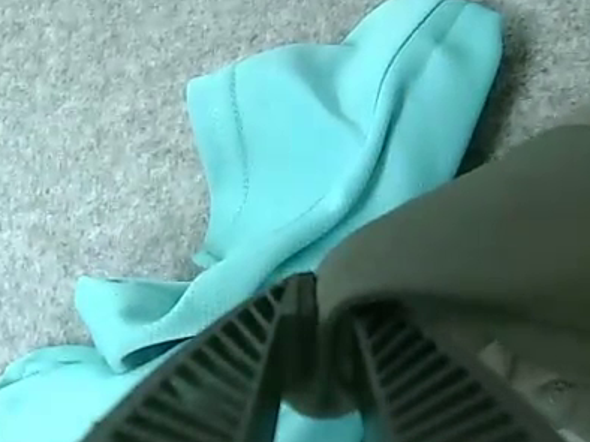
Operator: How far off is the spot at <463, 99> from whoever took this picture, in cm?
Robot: 22
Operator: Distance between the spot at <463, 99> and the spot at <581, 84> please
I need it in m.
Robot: 0.04
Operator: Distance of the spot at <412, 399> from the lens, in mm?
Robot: 96
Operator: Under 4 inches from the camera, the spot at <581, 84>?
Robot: No.
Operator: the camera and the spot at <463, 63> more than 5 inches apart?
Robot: Yes.
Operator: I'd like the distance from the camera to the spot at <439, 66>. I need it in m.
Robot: 0.23
